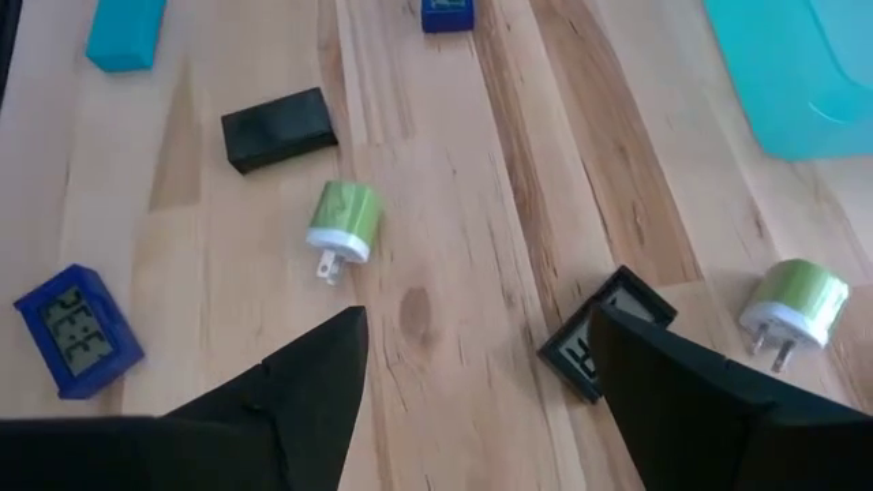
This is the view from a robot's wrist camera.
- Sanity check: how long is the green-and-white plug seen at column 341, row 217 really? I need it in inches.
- The physical length of the green-and-white plug seen at column 341, row 217 comes to roughly 2.1 in.
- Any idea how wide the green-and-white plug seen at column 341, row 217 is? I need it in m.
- Edge to edge, the green-and-white plug seen at column 341, row 217 spans 0.033 m.
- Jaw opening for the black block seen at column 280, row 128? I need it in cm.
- The black block seen at column 280, row 128 is approximately 3.6 cm in width.
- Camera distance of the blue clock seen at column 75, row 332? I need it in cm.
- The z-distance from the camera to the blue clock seen at column 75, row 332 is 22.4 cm.
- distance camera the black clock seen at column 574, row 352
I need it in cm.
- The black clock seen at column 574, row 352 lies at roughly 21.1 cm from the camera.
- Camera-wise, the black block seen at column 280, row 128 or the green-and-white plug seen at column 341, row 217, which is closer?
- Of the black block seen at column 280, row 128 and the green-and-white plug seen at column 341, row 217, the one in front from the camera's view is the green-and-white plug.
